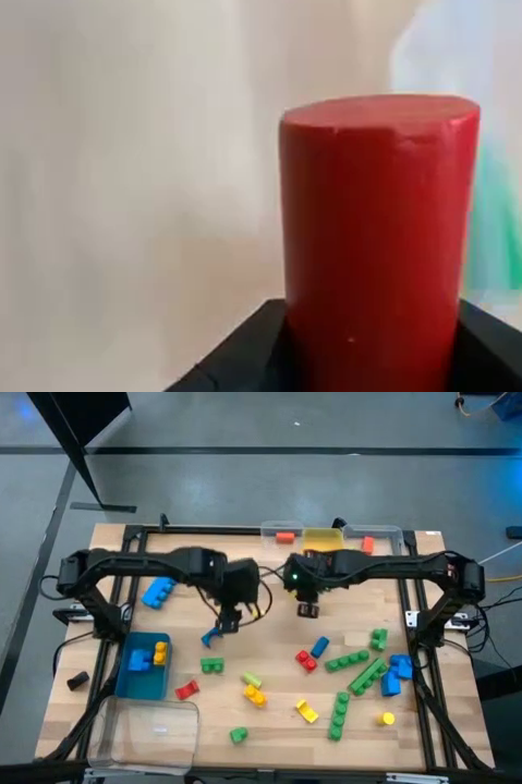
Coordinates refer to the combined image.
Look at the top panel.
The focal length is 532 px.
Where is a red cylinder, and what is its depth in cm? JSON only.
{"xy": [378, 277], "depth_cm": 8.0}
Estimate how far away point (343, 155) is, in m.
0.074
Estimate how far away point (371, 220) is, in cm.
7.7
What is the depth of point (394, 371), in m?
0.085
